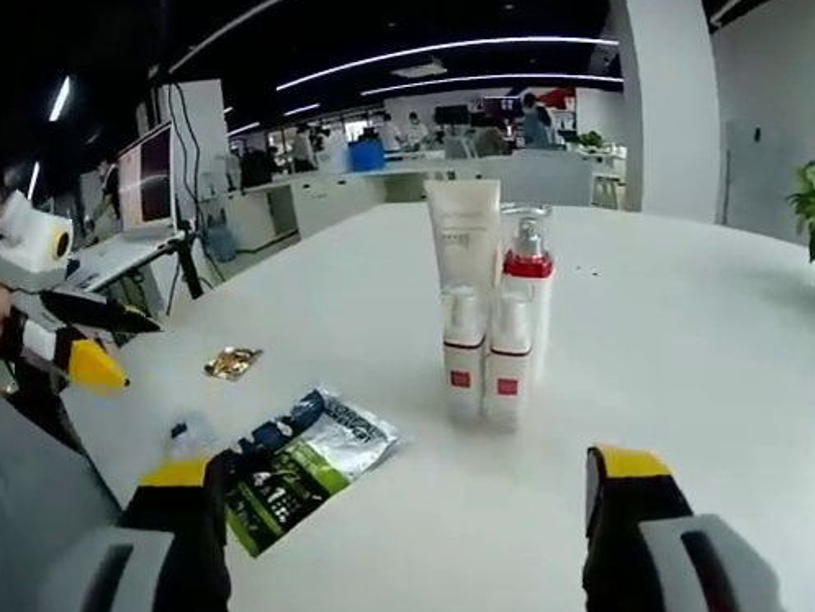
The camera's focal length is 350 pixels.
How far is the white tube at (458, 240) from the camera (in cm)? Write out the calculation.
True size ≈ 5.1 cm
Opposite edges: (434, 240), (498, 240)
Size in pixels = 498 - 434 = 64 px
Distance from the camera = focal length * true size / size in pixels = 350 * 5.1 / 64 = 27.9 cm
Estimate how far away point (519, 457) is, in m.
0.234
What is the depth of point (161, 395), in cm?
33.9
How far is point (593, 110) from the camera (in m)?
4.456
